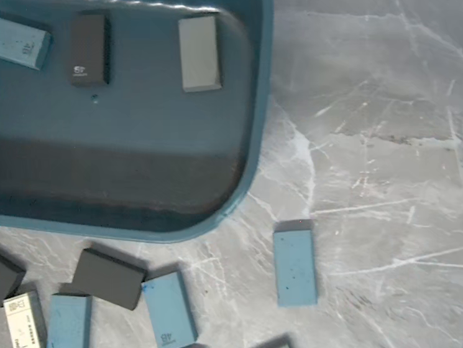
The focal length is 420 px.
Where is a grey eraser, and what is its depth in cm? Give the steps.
Pixel: (199, 54)
Edge pixels: (196, 17), (202, 90)
Size in the image = sqrt((202 - 196)^2 + (90 - 17)^2) = 73 px
Physical size ≈ 4.7 cm
Distance = focal length * physical size / size in the image = 420 * 4.7 / 73 = 27.0 cm
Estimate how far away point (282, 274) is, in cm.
26.7
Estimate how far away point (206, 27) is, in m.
0.280
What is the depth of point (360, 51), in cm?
28.6
